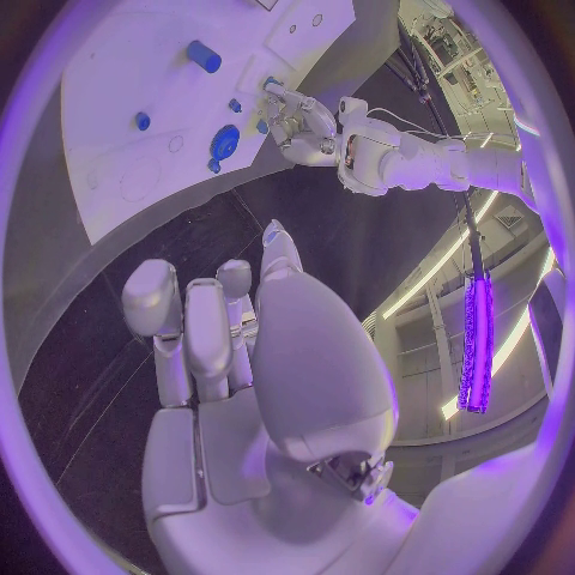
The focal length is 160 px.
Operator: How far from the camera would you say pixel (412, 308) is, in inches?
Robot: I'd say 90.2 in.
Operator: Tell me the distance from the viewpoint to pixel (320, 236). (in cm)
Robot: Looks like 105.4 cm.
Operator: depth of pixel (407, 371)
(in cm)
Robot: Somewhere near 222.7 cm.
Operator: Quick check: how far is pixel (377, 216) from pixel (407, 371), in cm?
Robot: My estimate is 259.7 cm.
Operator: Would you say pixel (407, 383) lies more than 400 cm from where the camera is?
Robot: Nope.
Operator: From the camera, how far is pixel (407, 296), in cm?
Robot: Approximately 195.9 cm.
